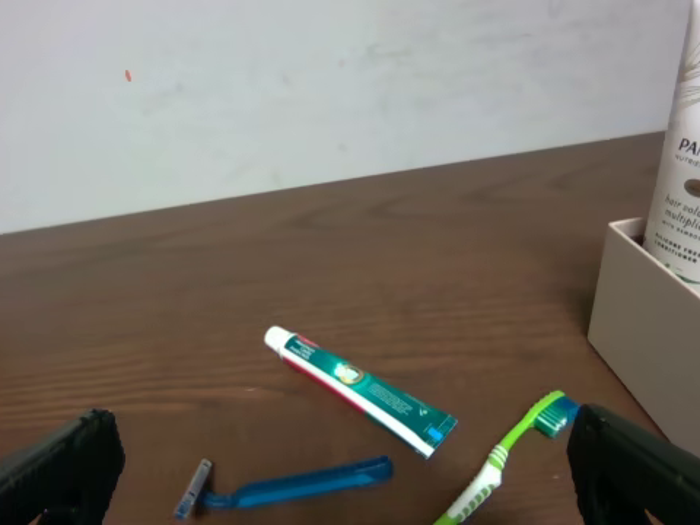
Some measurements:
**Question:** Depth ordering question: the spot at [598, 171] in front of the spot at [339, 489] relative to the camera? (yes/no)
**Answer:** no

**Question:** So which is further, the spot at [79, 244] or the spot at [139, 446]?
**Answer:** the spot at [79, 244]

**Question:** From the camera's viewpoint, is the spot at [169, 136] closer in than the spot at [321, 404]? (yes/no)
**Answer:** no

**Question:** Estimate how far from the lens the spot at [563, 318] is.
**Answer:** 35.0 centimetres

